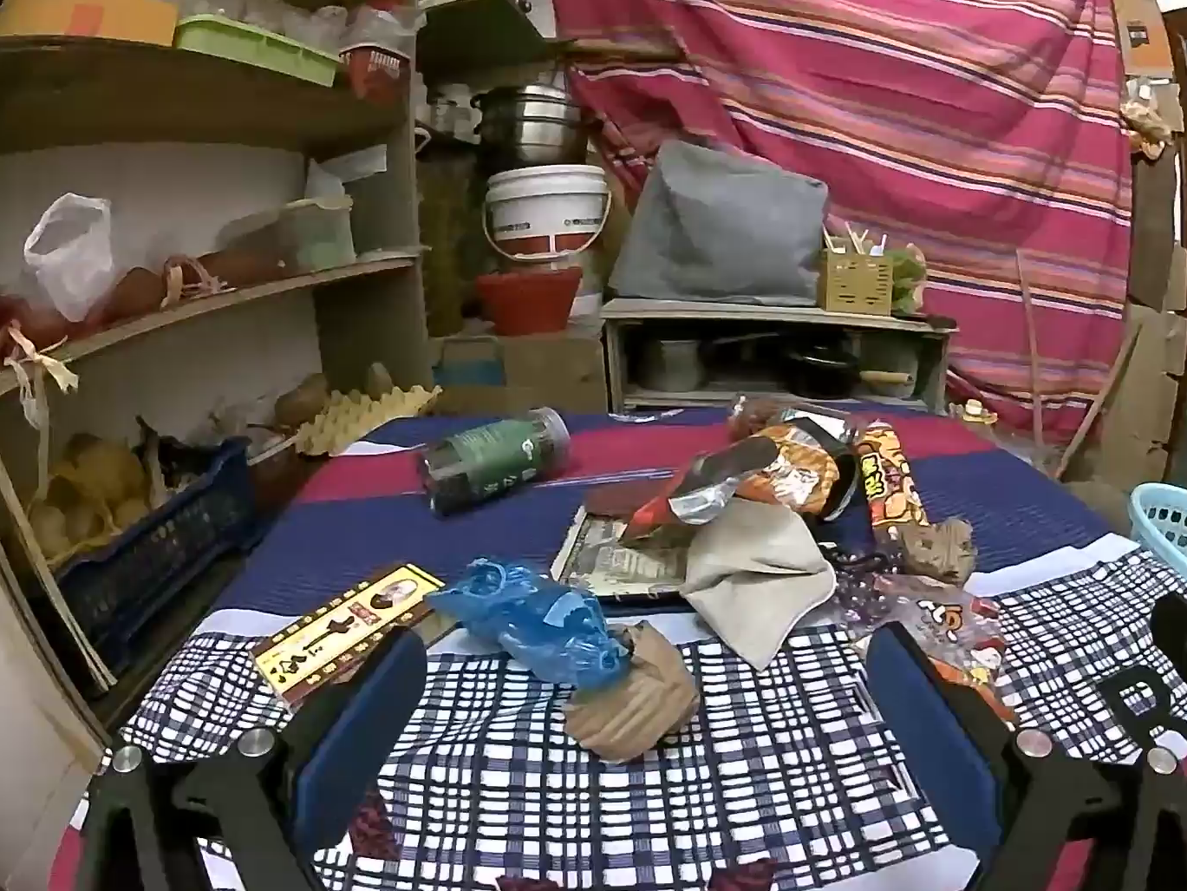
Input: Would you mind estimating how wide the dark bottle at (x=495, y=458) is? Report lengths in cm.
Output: 5.8 cm.
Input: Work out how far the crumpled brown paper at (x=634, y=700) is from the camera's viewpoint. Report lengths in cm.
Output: 20.4 cm.
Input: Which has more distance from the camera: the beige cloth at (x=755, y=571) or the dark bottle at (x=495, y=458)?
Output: The dark bottle.
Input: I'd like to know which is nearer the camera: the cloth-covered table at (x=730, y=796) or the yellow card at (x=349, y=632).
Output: The cloth-covered table.
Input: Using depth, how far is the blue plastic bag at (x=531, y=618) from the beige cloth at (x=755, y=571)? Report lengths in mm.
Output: 127 mm.
